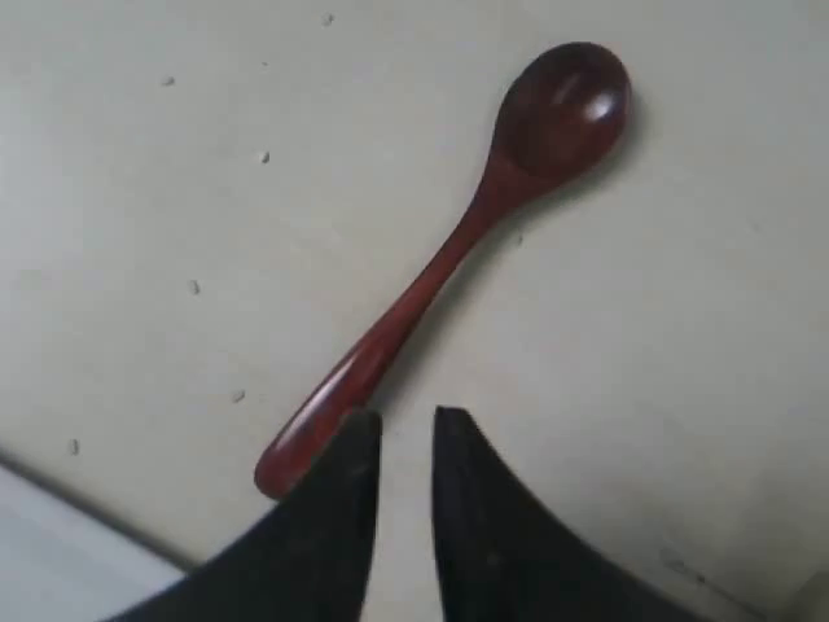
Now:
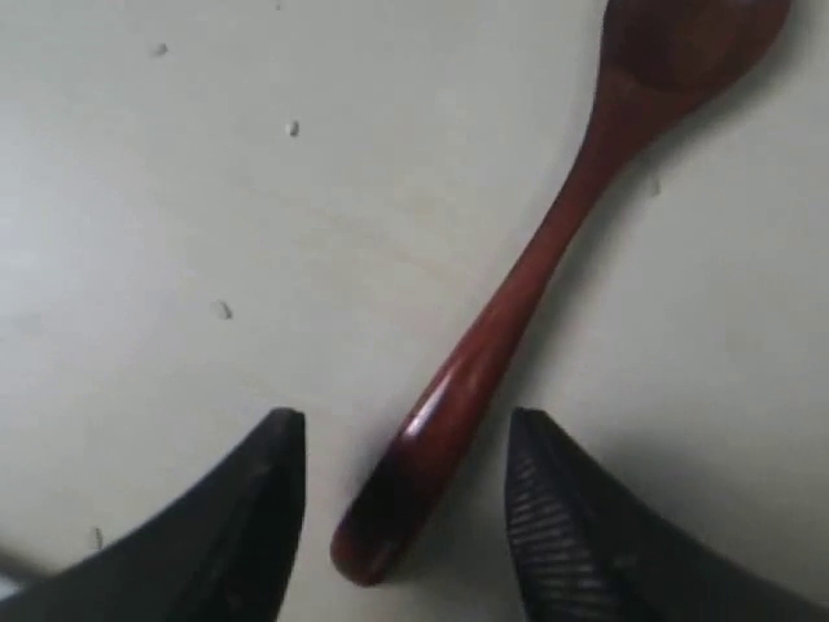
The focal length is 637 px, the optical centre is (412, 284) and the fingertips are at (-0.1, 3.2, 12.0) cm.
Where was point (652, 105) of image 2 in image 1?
[521, 183]
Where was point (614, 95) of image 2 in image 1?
[496, 171]
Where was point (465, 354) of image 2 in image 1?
[370, 341]
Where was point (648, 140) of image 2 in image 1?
[515, 207]
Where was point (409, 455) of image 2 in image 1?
[319, 410]
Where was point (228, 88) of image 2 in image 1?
[217, 119]
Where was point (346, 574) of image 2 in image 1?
[264, 492]
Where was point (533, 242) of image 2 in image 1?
[429, 265]
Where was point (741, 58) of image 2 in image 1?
[585, 160]
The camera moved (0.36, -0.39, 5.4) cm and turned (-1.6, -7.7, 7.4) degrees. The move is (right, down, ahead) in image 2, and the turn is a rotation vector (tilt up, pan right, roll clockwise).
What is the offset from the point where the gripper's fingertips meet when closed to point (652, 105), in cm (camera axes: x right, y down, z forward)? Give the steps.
Same point in image 1: (521, 183)
Lens distortion: small
Without the rotation = (521, 183) rotated by (1.6, 7.7, -7.4) degrees = (596, 142)
Parallax in x = 596 - 652 = -56 px
Pixels from centre = 596 - 412 = 184 px
Depth = (focal length · move right - pixels from centre · move ahead) / parallax = (637 · 0.36 - 184 · 5.4) / (-56) = (229.32 - 993.6) / (-56) = -764.28 / (-56) = 13.6 cm
Right of the camera = (x - centre x) · depth / focal length = (652 - 412) · 13.6 / 637 = 5.1 cm
Down from the camera = (y - centre y) · depth / focal length = (105 - 284) · 13.6 / 637 = -3.8 cm
From the fingertips = (right, down, depth) - fingertips = (5.1, -3.8, 13.6) - (-0.1, 3.2, 12.0) = (5.2, -7.0, 1.6) cm
If I closed now, would that point be between the fingertips? no
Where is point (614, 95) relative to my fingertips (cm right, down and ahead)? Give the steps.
Same point in image 1: (496, 171)
Lens distortion: small
Without the rotation = (496, 171) rotated by (1.6, 7.7, -7.4) degrees = (569, 134)
Parallax in x = 569 - 614 = -45 px
Pixels from centre = 569 - 412 = 157 px
Depth = (focal length · move right - pixels from centre · move ahead) / parallax = (637 · 0.36 - 157 · 5.4) / (-45) = (229.32 - 847.8) / (-45) = -618.48 / (-45) = 13.7 cm
Right of the camera = (x - centre x) · depth / focal length = (614 - 412) · 13.7 / 637 = 4.3 cm
Down from the camera = (y - centre y) · depth / focal length = (95 - 284) · 13.7 / 637 = -4.1 cm
From the fingertips = (right, down, depth) - fingertips = (4.3, -4.1, 13.7) - (-0.1, 3.2, 12.0) = (4.4, -7.3, 1.7) cm
If I closed now, would that point be between the fingertips? no
